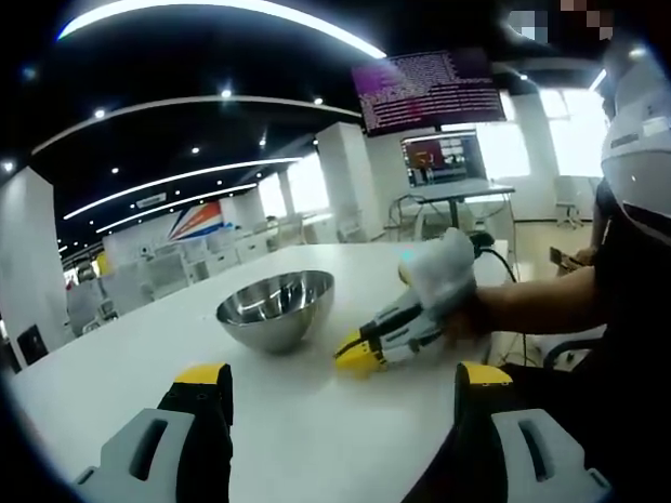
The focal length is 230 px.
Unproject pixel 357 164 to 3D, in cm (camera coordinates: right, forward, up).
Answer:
(43.7, 439.7, 175.2)

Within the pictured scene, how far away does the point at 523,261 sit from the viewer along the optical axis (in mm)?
1962

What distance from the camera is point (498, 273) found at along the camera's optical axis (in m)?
0.418

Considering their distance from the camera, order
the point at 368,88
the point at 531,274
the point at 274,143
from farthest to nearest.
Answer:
the point at 274,143 → the point at 531,274 → the point at 368,88

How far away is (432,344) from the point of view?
0.913ft

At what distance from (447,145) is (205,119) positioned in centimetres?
358.8

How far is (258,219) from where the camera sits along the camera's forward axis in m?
5.788

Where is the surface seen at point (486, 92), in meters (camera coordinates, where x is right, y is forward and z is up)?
(0.611, 0.617, 0.668)

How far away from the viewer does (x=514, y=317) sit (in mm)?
192

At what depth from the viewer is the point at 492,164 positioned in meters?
3.042

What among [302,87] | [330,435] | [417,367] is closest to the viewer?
[330,435]

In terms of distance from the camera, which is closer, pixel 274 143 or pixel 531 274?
pixel 531 274

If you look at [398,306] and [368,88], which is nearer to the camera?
[398,306]

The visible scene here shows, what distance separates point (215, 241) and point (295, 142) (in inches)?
140.98

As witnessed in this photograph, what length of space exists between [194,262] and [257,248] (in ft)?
2.658

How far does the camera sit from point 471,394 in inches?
2.59

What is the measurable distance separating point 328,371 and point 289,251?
1.069m

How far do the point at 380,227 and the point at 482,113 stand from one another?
412.9cm

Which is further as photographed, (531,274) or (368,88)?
(531,274)

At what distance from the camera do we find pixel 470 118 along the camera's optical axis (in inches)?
27.46

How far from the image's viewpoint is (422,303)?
0.216 meters

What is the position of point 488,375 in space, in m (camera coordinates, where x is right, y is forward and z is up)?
(0.069, 0.075, -0.055)

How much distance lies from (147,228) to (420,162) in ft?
25.749
